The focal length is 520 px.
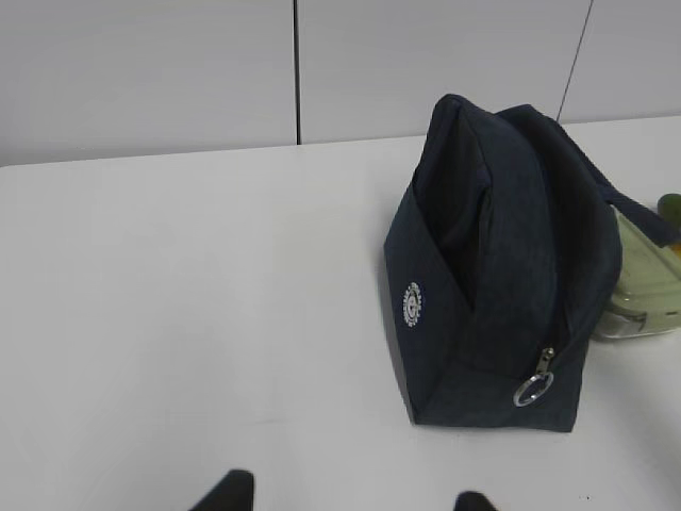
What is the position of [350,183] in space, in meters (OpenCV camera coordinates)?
(0.012, -0.065, 0.616)

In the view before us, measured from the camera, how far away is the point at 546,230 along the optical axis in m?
0.321

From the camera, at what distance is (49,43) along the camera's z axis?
0.547 meters

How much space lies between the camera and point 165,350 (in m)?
0.442

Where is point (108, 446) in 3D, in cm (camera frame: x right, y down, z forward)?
(-16.8, 15.0, 38.1)

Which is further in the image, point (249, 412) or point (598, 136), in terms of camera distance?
point (598, 136)

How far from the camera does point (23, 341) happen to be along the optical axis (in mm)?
446

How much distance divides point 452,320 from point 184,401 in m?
0.218

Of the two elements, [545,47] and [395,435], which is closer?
[395,435]

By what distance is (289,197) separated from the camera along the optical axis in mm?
596

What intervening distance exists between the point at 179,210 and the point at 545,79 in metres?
0.494

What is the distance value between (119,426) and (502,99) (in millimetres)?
589

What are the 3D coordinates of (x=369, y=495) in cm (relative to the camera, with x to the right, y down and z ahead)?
(2.0, 17.6, 36.0)

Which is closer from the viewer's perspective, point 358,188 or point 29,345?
point 29,345

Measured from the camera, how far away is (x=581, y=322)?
0.312 metres

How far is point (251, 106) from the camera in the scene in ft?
2.088

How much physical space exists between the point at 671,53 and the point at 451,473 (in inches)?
25.23

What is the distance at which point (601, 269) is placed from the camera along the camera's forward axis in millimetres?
303

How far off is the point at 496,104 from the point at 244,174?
0.349m

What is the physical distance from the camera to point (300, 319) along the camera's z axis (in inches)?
18.45

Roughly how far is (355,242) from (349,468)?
233mm
